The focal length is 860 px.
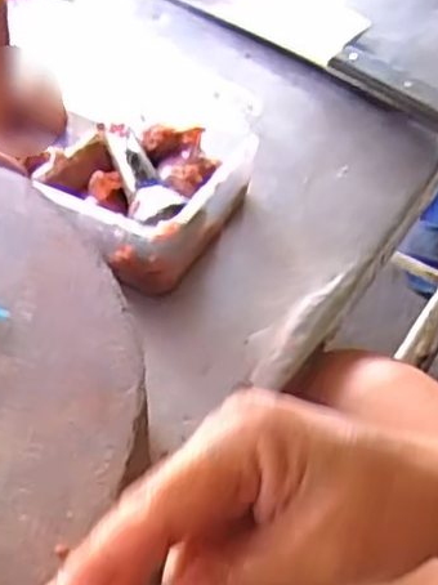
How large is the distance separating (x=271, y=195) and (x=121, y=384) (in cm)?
27.0

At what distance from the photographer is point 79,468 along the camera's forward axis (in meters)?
0.404

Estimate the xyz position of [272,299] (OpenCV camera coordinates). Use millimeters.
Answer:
(38, 5, 613)

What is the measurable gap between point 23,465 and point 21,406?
0.107ft

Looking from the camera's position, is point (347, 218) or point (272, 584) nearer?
point (272, 584)

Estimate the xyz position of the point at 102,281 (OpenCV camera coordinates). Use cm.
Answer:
(-6.6, -0.6, 48.6)

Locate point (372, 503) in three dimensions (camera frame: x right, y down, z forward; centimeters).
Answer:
(4.8, 6.6, 26.4)

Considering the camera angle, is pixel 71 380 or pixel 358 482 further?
pixel 71 380

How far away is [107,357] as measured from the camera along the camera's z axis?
0.440 meters

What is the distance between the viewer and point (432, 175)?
65.7 cm

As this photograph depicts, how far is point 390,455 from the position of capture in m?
0.267

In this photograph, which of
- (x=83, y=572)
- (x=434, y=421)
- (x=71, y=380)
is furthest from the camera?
(x=434, y=421)

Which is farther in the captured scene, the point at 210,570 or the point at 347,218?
the point at 347,218

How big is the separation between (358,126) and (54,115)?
239mm

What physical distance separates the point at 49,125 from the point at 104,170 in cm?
12.6

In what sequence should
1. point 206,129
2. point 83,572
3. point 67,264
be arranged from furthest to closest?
point 206,129 > point 67,264 > point 83,572

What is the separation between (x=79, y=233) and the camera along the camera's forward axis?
0.510 metres

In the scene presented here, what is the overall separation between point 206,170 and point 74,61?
0.147 metres

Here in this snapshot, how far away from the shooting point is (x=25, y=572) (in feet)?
1.201

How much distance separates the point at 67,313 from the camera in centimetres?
45.7

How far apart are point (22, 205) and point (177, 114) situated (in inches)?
6.73

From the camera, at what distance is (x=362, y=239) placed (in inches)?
24.71

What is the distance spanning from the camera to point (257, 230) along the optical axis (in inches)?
25.06
